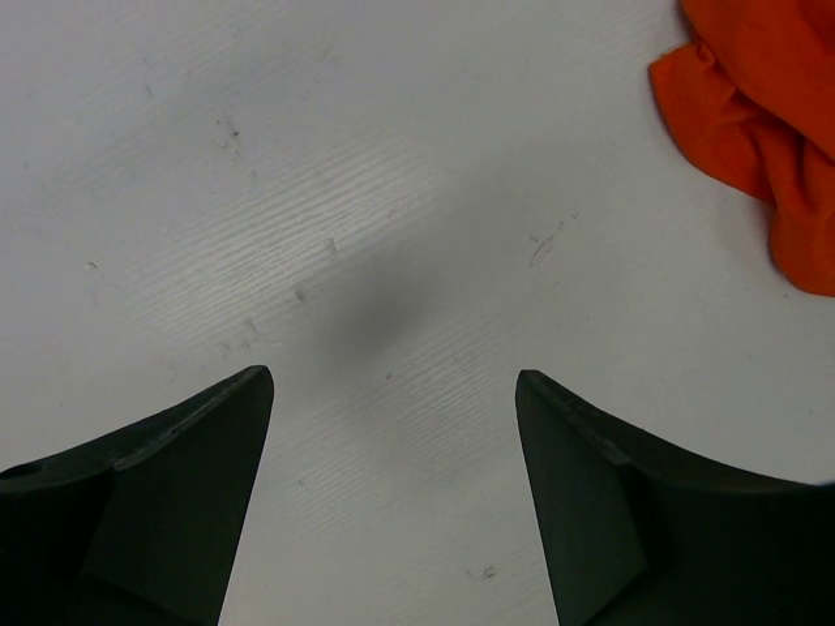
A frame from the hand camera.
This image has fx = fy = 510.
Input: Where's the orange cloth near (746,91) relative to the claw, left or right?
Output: right
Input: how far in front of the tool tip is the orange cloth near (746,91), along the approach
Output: 6.0 inches
